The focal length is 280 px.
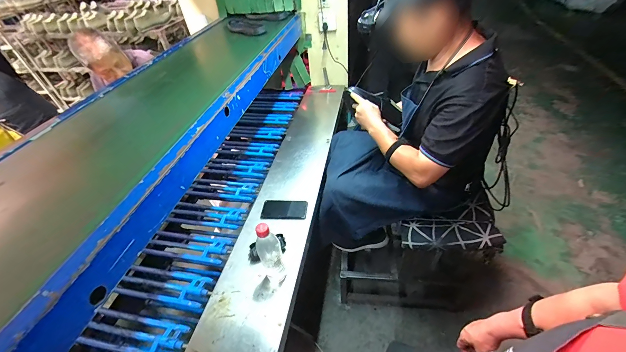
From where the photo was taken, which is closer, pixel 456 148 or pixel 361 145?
pixel 456 148

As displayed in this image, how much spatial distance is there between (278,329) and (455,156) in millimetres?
631

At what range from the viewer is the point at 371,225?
1053mm

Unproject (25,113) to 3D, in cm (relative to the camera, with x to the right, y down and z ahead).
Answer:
(-142.6, -31.0, 137.0)

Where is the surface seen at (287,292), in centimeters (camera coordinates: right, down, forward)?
(-7.1, 31.8, 75.7)

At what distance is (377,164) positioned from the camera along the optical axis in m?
1.018

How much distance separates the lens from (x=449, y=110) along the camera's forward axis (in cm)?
69.7

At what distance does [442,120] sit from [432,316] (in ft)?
3.302

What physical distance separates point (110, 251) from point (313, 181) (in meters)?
0.711

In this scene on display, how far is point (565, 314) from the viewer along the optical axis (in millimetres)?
394

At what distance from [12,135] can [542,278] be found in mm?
2292

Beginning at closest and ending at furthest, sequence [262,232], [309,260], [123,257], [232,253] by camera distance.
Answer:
[123,257], [262,232], [232,253], [309,260]

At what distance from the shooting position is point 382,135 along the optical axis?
854mm

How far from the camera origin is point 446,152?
722 mm

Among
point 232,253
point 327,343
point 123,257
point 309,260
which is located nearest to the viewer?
point 123,257

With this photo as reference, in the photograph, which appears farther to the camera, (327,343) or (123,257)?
(327,343)

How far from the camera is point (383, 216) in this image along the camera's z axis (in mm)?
1016

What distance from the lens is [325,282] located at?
142.2 centimetres

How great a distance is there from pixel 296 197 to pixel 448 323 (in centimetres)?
93.3

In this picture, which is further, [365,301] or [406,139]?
[365,301]

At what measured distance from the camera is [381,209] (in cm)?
98.8

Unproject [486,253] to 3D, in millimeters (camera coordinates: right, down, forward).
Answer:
(582, 258, 925)

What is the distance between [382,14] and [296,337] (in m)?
1.282
